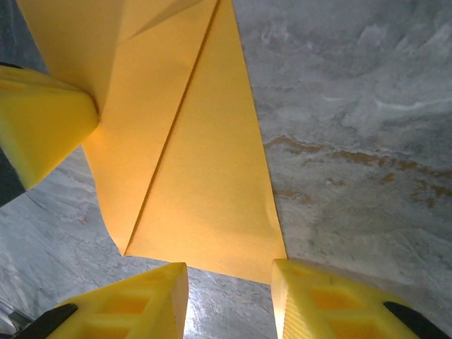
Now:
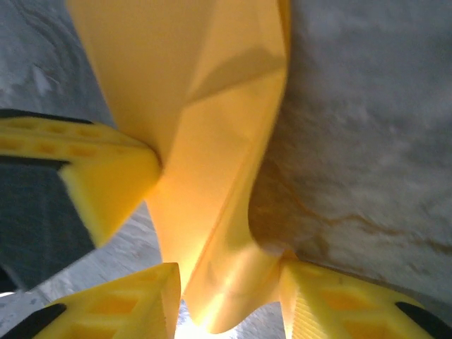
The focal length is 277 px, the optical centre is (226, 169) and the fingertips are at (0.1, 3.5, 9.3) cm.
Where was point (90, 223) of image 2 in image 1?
[17, 162]
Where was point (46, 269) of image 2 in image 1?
out of view
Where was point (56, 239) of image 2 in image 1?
out of view
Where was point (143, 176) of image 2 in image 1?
[78, 119]
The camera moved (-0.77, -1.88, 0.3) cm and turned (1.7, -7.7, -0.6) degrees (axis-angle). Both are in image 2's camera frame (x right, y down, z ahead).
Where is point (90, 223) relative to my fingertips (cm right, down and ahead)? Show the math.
Same point in image 1: (17, 162)
Lens distortion: small
Without the rotation = (17, 162) rotated by (-1.7, 7.7, 0.6) degrees = (70, 169)
Parallax in y = 169 - 223 = -54 px
Pixels from centre = 169 - 169 = 0 px
Depth = (focal length · move down - pixels from centre · move ahead) / parallax = (277 · (-1.88) - 0 · 0.3) / (-54) = (-520.76 - 0) / (-54) = -520.76 / (-54) = 9.6 cm
Right of the camera = (x - centre x) · depth / focal length = (90 - 226) · 9.6 / 277 = -4.7 cm
Down from the camera = (y - centre y) · depth / focal length = (223 - 169) · 9.6 / 277 = 1.9 cm
From the fingertips = (right, down, depth) - fingertips = (-4.7, 1.9, 9.6) - (0.1, 3.5, 9.3) = (-4.8, -1.6, 0.3) cm
Is that point where the fingertips would close? maybe
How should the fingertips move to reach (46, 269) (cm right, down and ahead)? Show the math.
Same point in image 1: out of view, so can't triangulate
Depth ≈ 10.1 cm
Right of the camera = (x - centre x) · depth / focal length = (46 - 226) · 10.1 / 277 = -6.6 cm
Down from the camera = (y - centre y) · depth / focal length = (269 - 169) · 10.1 / 277 = 3.6 cm
From the fingertips = (right, down, depth) - fingertips = (-6.6, 3.6, 10.1) - (0.1, 3.5, 9.3) = (-6.7, 0.1, 0.8) cm
Is that point where the fingertips would close? no
